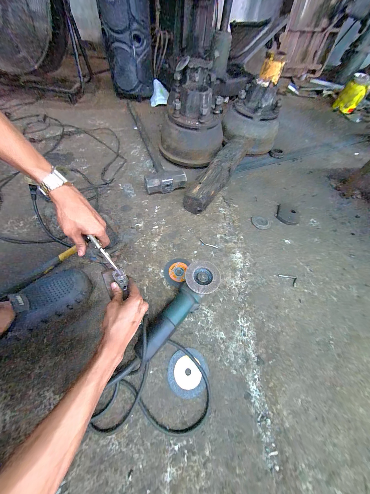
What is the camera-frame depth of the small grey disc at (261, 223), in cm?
70.0
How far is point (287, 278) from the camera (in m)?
0.585
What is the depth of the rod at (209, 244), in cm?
62.8
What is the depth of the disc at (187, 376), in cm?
42.9
